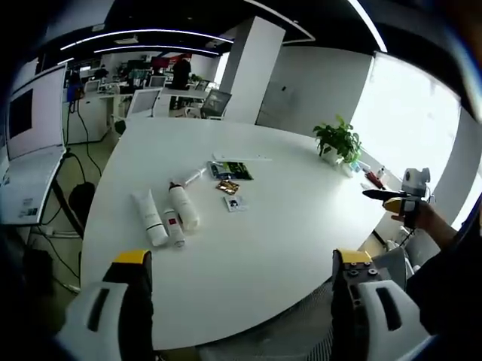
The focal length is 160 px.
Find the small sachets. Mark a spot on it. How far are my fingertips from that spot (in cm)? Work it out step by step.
Where the fingertips would meet: pixel (240, 241), depth ≈ 12.4 cm
Small sachets: pixel (229, 188), depth ≈ 51.0 cm
Forward = object depth - fingertip depth = 51.0 - 12.4 = 38.6 cm
Right of the fingertips ≈ -4.5 cm
Down from the fingertips ≈ -2.5 cm
Total distance = √(forward² + right² + down²) = √(38.6² + (-4.5)² + (-2.5)²) = 38.9 cm
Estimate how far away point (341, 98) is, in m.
2.10
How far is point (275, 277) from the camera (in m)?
0.30
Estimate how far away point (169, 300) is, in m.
0.20
